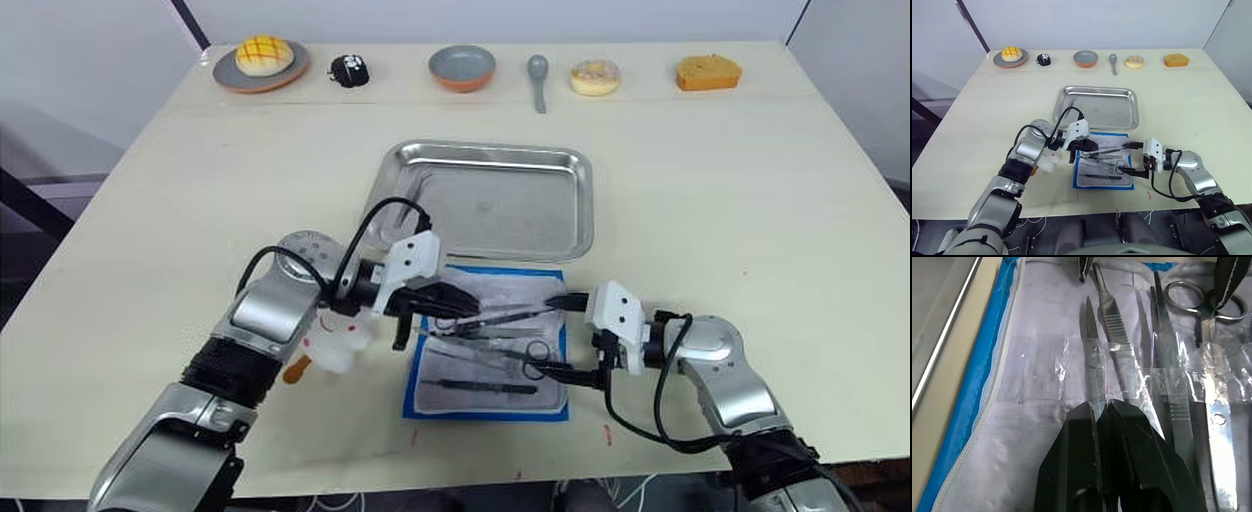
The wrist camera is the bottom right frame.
The estimated depth of the blue surgical instrument pack at (972,404) from the camera is 11.5 cm.
The estimated depth of point (1251,465) from the camera is 10.3 cm.
The estimated depth of point (981,426) from the camera is 11.0 cm.
The estimated depth of point (1210,383) from the camera is 11.8 cm.
